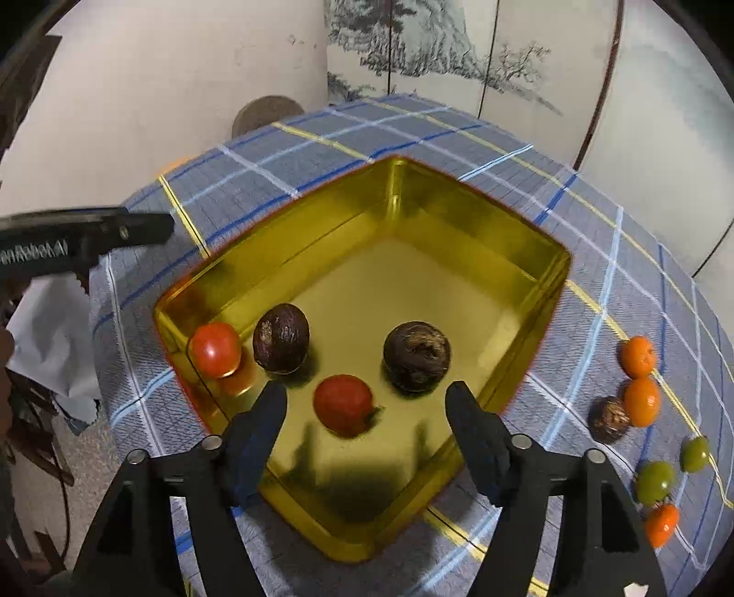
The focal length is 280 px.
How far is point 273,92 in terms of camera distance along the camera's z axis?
1182 millimetres

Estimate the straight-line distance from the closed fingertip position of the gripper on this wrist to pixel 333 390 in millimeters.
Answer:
21

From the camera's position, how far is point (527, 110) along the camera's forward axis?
634 millimetres

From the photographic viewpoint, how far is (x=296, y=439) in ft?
0.482

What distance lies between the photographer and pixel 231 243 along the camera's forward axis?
0.163 metres

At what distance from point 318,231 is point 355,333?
93mm

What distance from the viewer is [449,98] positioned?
35.26 inches

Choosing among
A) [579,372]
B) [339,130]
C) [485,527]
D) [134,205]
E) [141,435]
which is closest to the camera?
[485,527]

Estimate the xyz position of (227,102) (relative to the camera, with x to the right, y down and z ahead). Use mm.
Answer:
(-736, -1115, 1064)

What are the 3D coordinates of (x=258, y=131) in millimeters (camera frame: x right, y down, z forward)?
(-187, -316, 398)

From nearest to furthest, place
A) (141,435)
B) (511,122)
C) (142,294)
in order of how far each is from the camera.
(141,435)
(142,294)
(511,122)

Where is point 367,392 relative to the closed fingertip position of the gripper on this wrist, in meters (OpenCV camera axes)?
(0.000, 0.006, 0.015)

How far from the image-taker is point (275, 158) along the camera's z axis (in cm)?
32.6

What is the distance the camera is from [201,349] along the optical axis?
0.149 meters

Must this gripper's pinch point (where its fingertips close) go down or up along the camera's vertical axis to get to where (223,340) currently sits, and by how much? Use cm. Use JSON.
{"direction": "up", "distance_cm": 1.9}

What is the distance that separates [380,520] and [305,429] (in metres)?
0.068

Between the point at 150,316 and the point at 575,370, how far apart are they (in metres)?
0.345

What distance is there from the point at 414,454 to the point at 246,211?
0.866ft

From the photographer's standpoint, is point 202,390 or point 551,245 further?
point 551,245

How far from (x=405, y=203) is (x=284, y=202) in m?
0.122

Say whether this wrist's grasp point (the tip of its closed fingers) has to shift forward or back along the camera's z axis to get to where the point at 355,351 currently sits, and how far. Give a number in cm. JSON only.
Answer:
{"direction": "forward", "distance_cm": 4.9}

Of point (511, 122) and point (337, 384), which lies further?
point (511, 122)

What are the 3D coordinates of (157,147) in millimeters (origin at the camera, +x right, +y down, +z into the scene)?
(-1084, -852, 982)

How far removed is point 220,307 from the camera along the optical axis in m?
0.186

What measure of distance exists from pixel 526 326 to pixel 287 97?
1.686m

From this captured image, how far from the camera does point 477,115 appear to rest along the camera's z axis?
86.4 centimetres

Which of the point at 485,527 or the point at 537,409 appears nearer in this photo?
the point at 485,527
